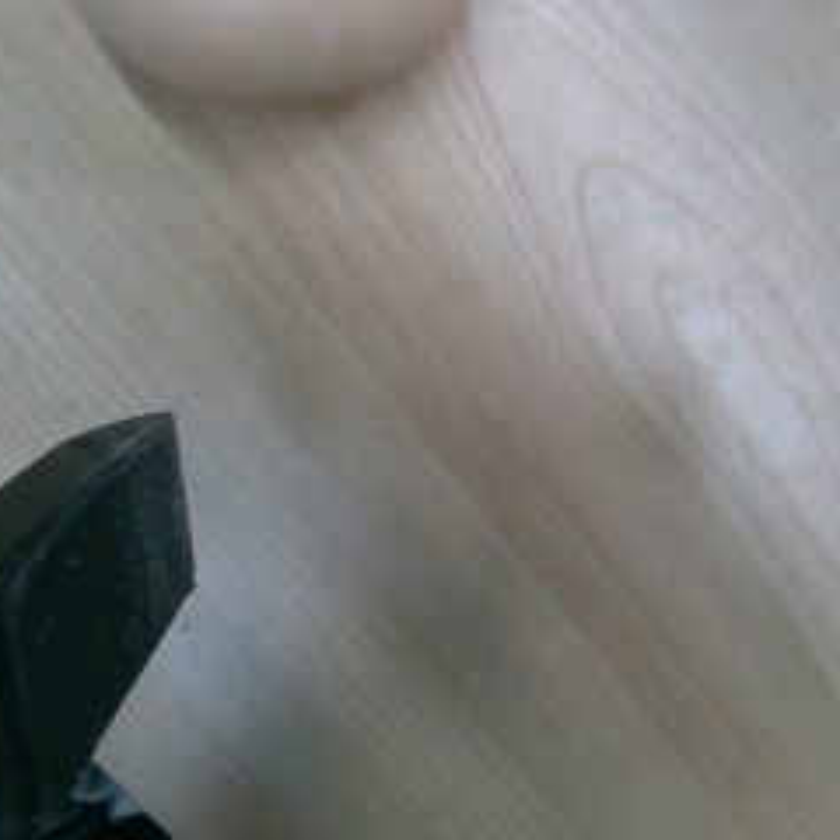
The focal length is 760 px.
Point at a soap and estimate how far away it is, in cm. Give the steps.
Location: (274, 40)
Opposite edges: (120, 52), (428, 52)
Span in pixels = 428 − 120 = 308 px
True span ≈ 4.4 cm
Distance = focal length × true span ÷ span in pixels = 760 × 4.4 ÷ 308 = 10.9 cm
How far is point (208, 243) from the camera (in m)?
0.117
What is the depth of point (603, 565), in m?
0.130
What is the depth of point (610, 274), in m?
0.122
